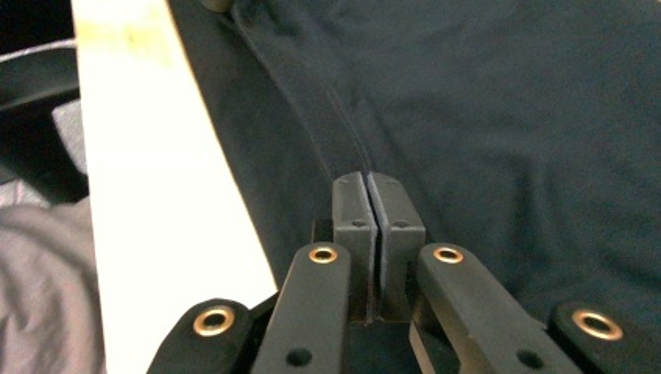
depth order the surface at (x=131, y=89) vs the cloth located at (x=507, y=117) - farther:
the surface at (x=131, y=89)
the surface at (x=518, y=119) observed depth:
8.3 inches
viewer distance to the surface at (x=443, y=317):
2.6 inches
the surface at (x=142, y=172) depth estimate:
8.5 inches
